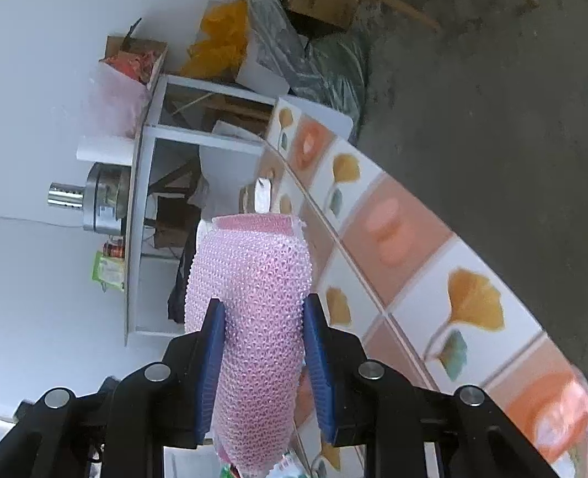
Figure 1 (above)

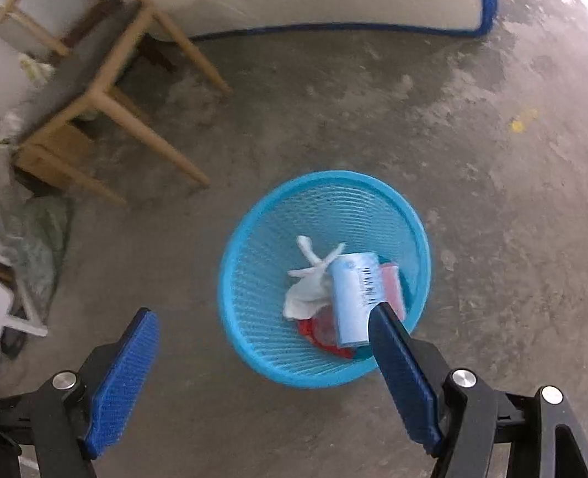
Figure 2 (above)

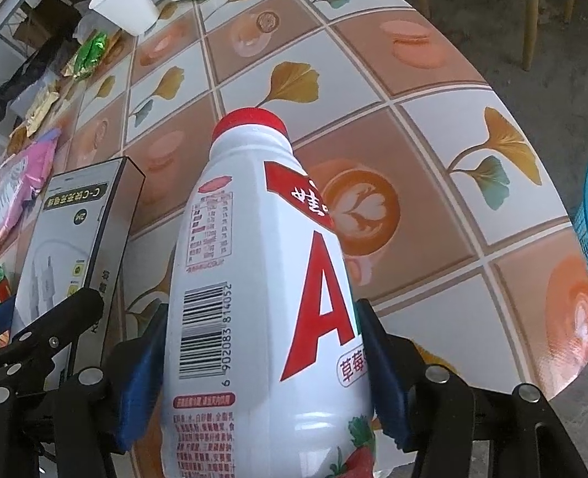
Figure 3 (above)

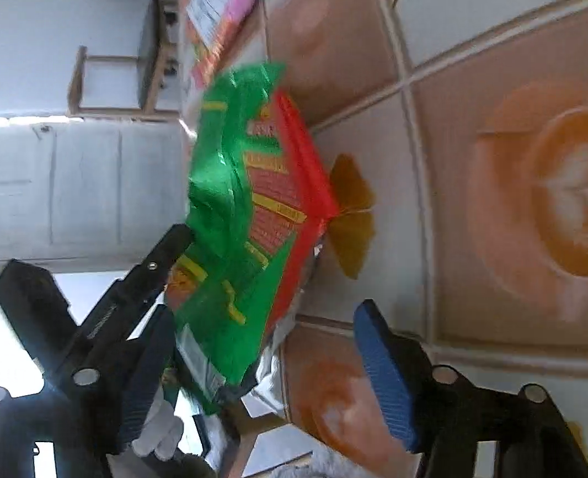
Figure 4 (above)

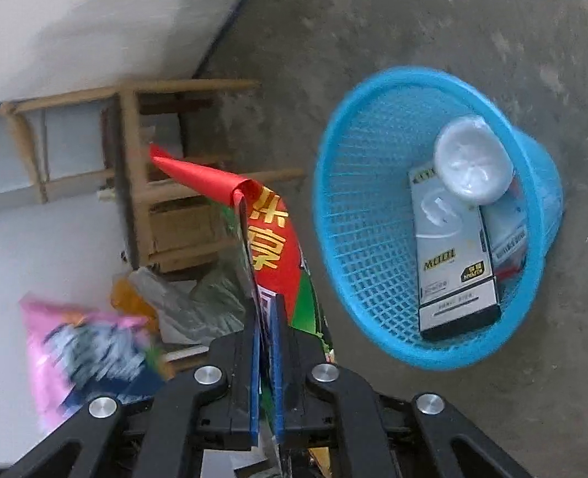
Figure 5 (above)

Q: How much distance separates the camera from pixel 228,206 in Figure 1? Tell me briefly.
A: I'd say 159 centimeters.
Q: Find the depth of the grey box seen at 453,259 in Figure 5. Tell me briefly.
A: Estimated at 29 centimeters.
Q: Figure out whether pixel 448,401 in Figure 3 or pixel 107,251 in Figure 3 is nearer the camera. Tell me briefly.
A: Should be pixel 448,401 in Figure 3.
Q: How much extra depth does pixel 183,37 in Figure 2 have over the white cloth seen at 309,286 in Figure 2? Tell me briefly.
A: Pixel 183,37 in Figure 2 is 23 centimeters farther back.
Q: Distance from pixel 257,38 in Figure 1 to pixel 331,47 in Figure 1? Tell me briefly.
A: approx 40 centimeters
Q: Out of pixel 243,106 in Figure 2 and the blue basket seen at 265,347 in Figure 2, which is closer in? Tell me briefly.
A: I'd say the blue basket seen at 265,347 in Figure 2.
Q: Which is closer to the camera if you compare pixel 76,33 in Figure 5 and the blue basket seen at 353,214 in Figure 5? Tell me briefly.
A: The closer one is the blue basket seen at 353,214 in Figure 5.
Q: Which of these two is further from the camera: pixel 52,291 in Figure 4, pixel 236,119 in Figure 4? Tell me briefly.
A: Pixel 52,291 in Figure 4 is further away.
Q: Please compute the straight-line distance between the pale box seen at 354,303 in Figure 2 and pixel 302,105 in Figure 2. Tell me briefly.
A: Approximately 53 centimeters.
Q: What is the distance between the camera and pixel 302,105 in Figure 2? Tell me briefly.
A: 78 centimeters from the camera.
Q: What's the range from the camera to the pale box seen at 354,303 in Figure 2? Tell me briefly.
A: I'd say 45 centimeters.
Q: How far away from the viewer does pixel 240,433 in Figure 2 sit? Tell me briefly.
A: 54 centimeters.
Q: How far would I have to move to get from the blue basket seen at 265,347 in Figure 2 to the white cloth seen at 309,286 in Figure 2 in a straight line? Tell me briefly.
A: They're about 13 centimeters apart.
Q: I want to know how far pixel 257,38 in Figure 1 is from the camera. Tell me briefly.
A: 129 centimeters from the camera.
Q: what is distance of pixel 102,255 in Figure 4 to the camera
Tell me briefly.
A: It's roughly 163 centimeters from the lens.
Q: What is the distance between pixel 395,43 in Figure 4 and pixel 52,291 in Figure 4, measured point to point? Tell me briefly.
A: That's roughly 28 centimeters.
